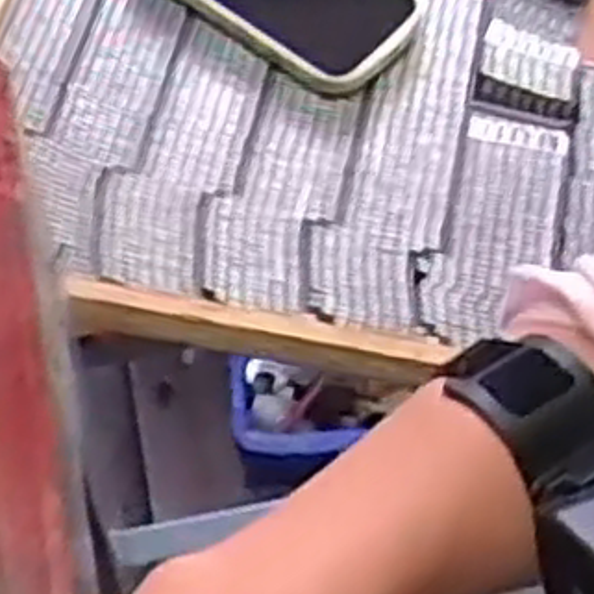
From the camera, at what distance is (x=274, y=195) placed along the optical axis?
0.664m

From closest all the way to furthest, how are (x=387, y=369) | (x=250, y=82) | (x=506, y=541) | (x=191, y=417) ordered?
(x=506, y=541)
(x=387, y=369)
(x=250, y=82)
(x=191, y=417)

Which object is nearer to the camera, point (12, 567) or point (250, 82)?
point (12, 567)

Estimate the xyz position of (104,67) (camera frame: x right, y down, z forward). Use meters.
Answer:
(-0.106, -0.127, 0.712)

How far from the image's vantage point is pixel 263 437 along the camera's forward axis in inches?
42.99

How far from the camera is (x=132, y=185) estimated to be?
2.193 ft

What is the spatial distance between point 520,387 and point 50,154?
14.06 inches

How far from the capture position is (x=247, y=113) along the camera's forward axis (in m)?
0.691

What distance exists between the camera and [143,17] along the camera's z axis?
0.729 metres

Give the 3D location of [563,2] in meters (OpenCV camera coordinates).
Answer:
(0.155, -0.171, 0.759)

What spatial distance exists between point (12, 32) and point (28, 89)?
1.84 inches

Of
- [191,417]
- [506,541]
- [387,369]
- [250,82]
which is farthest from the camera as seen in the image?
[191,417]

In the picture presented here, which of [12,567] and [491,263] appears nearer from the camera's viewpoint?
[12,567]

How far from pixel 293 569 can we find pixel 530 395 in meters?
0.087

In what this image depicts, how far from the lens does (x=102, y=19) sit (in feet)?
2.398

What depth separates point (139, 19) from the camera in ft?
2.392

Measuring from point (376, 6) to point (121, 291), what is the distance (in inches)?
8.82

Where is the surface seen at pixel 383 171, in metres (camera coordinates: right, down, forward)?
(0.045, -0.065, 0.678)

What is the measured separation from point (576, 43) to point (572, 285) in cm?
36.3

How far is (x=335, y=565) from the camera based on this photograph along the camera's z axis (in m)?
0.350

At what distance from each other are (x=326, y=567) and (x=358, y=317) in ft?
0.944

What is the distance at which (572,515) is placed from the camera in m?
0.351

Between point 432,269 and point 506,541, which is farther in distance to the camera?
point 432,269
